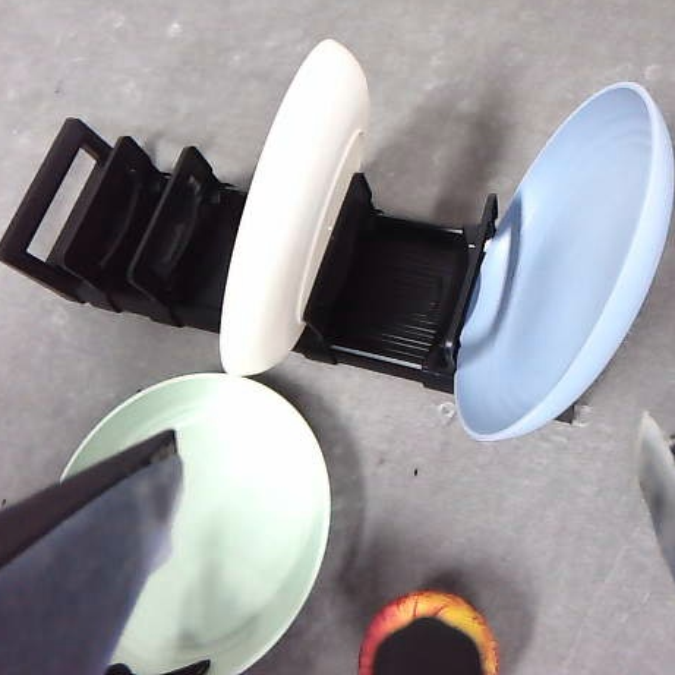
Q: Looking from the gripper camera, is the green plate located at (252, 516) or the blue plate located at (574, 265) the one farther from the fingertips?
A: The green plate.
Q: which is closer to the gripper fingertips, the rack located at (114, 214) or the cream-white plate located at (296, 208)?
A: The cream-white plate.
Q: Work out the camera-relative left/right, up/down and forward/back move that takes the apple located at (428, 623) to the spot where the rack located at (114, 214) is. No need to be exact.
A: 22 centimetres to the left / 23 centimetres up / 13 centimetres forward.
